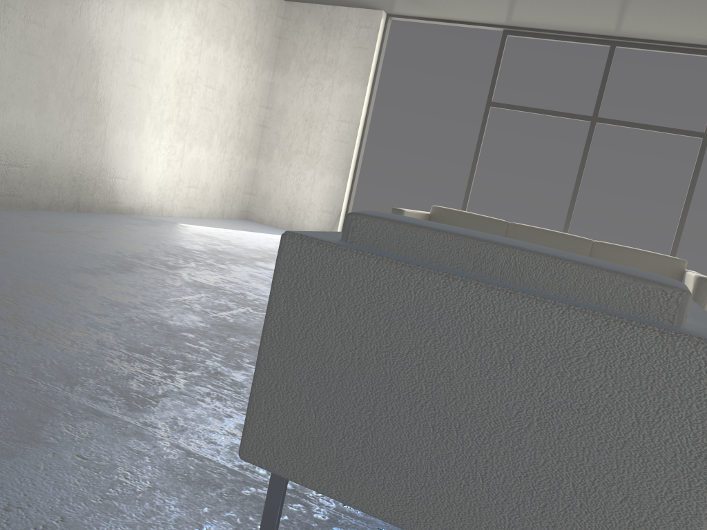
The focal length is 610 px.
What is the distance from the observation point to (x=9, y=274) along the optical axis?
2.67 meters

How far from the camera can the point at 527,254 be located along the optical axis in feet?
3.22

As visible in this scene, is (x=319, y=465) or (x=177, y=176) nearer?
(x=319, y=465)

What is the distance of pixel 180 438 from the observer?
4.95ft

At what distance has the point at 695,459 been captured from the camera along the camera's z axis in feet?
2.77

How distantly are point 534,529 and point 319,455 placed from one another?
1.22 ft

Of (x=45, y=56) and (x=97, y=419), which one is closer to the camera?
(x=97, y=419)

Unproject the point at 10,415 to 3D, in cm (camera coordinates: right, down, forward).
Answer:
(-81, 36, 144)

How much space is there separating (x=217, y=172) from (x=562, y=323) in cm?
596

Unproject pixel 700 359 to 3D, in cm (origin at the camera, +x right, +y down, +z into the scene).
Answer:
(47, 13, 84)

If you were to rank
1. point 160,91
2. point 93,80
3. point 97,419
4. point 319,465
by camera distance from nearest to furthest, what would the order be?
point 319,465 → point 97,419 → point 93,80 → point 160,91

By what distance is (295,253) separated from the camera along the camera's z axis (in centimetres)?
107

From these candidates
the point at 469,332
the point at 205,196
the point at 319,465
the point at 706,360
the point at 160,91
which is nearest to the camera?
the point at 706,360

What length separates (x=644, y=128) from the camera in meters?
5.65

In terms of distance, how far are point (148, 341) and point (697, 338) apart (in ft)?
5.91

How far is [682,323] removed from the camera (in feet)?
2.96

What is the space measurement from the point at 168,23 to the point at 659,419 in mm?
5446

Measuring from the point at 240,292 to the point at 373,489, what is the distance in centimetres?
235

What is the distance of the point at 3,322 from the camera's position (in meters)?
2.06

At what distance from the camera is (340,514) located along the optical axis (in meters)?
1.32

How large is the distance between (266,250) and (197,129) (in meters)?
1.76

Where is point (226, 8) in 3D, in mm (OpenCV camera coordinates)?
(-1239, -2508, 5988)

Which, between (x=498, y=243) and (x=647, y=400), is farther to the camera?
(x=498, y=243)
